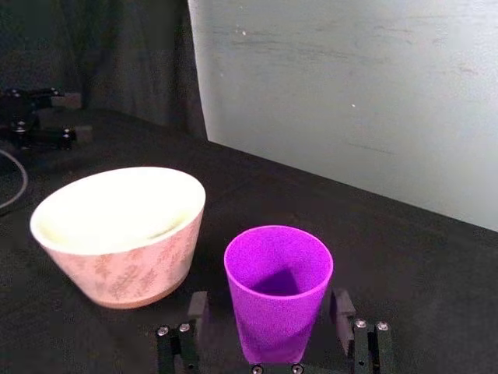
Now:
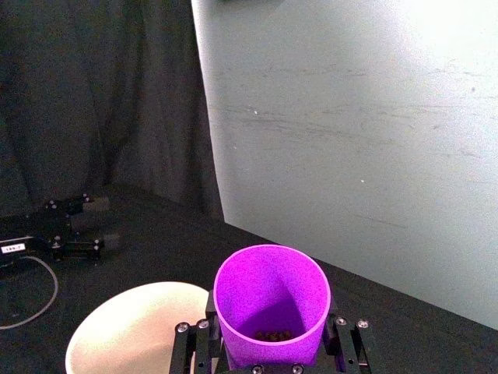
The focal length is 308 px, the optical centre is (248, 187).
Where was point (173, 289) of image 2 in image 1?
[155, 174]
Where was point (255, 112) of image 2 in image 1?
[243, 33]
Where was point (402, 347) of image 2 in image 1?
[387, 238]
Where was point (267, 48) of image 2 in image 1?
out of view
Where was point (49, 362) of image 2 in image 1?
[25, 252]
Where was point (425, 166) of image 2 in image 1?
[419, 85]
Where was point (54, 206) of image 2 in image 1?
[17, 94]
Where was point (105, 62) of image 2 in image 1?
out of view
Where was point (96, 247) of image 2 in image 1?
[66, 135]
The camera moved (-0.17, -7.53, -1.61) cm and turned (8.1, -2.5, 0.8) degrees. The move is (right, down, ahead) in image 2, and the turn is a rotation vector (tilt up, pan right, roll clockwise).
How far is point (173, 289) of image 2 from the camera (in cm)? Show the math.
Same point in image 1: (155, 174)
Lens distortion: small
Corrected for the turn = (155, 174) rotated by (-8.1, 2.5, -0.8) degrees = (169, 219)
Parallax in y = 219 - 289 = -70 px
Pixels from centre = 219 - 187 = 32 px
Depth = (focal length · move down - pixels from centre · move ahead) / parallax = (308 · (-7.53) - 32 · (-1.61)) / (-70) = (-2319.24 - (-51.52)) / (-70) = -2267.72 / (-70) = 32.4 cm
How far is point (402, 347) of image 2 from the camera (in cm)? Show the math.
Same point in image 1: (387, 238)
Lens distortion: small
Corrected for the turn = (387, 238) rotated by (-8.1, 2.5, -0.8) degrees = (410, 284)
Parallax in y = 284 - 347 = -63 px
Pixels from centre = 284 - 187 = 97 px
Depth = (focal length · move down - pixels from centre · move ahead) / parallax = (308 · (-7.53) - 97 · (-1.61)) / (-63) = (-2319.24 - (-156.17)) / (-63) = -2163.07 / (-63) = 34.3 cm
